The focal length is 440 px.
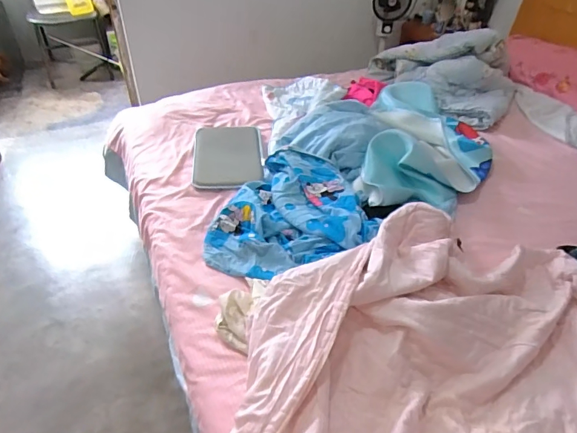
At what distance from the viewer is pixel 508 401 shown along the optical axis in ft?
2.858

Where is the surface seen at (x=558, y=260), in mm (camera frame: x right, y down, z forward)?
(699, 113, 1134)

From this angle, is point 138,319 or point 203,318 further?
point 138,319

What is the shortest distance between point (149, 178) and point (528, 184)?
131.5 cm

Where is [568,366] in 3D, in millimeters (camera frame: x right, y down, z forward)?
(598, 321, 935)

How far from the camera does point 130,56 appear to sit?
8.449ft

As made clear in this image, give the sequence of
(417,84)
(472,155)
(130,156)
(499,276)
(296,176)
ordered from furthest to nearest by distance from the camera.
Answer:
(417,84) > (130,156) > (472,155) > (296,176) > (499,276)

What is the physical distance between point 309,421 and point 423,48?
178.6 cm

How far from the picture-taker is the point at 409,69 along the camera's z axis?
2026 mm

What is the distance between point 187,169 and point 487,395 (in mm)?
1095

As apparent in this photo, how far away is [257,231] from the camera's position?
46.30 inches

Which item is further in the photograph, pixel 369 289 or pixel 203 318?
pixel 203 318

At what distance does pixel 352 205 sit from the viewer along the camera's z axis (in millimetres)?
1167

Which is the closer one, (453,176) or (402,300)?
(402,300)

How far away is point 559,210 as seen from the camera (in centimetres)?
143.6

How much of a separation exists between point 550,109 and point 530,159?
503 millimetres

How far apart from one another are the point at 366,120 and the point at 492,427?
104.8 centimetres

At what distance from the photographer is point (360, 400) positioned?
2.801ft

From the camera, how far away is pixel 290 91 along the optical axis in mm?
2010

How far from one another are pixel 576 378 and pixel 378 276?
45.6cm

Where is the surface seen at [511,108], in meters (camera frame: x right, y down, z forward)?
(1.000, -0.483, 1.960)

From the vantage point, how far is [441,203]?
1338 millimetres

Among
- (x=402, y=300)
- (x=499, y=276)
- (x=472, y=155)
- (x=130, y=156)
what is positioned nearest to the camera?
(x=402, y=300)
